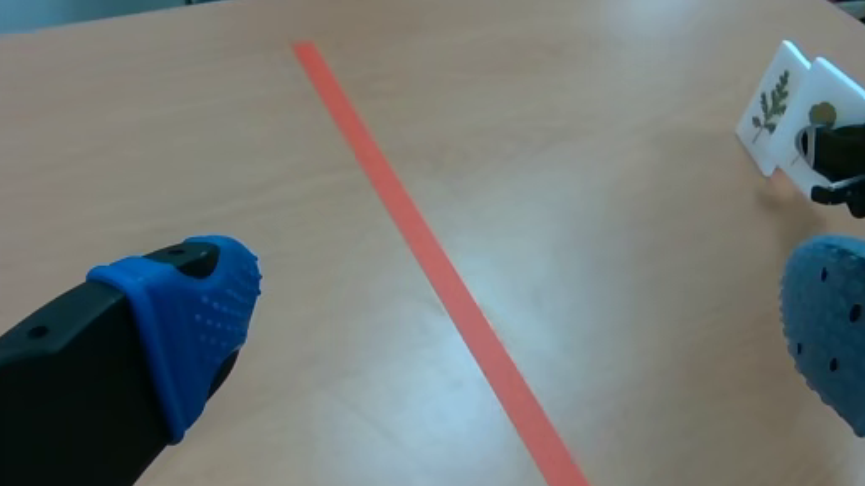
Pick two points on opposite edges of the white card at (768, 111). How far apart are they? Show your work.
Physical size ≈ 9.2 cm
Endpoints: (753, 157), (792, 42)
Apparent size = √((792 - 753)² + (157 - 42)²) = 121 px
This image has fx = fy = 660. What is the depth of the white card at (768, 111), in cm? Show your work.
Depth = focal length · physical size / apparent size = 660 · 9.2 / 121 = 50.2 cm
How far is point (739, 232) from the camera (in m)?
0.474
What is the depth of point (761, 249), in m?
0.465
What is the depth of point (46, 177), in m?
0.445
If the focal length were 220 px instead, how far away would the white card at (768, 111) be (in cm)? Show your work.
Depth = focal length · physical size / apparent size = 220 · 9.2 / 121 = 16.7 cm
